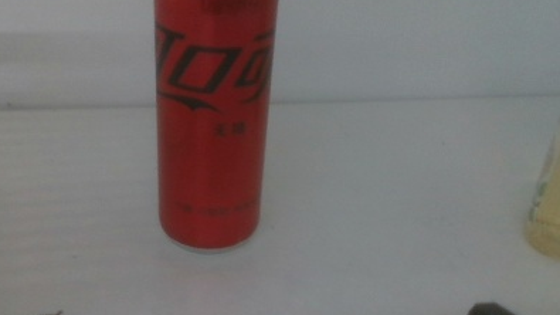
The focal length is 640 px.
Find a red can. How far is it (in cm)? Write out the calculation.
Position in the image: (216, 97)
Edge pixels: (156, 97), (268, 97)
Size in the image = 268 − 156 = 112 px
Real size ≈ 5.3 cm
Distance from the camera = focal length × real size ÷ size in the image = 640 × 5.3 ÷ 112 = 30.3 cm
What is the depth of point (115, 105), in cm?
51.1
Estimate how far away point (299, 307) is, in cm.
32.1
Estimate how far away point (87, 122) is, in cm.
48.3
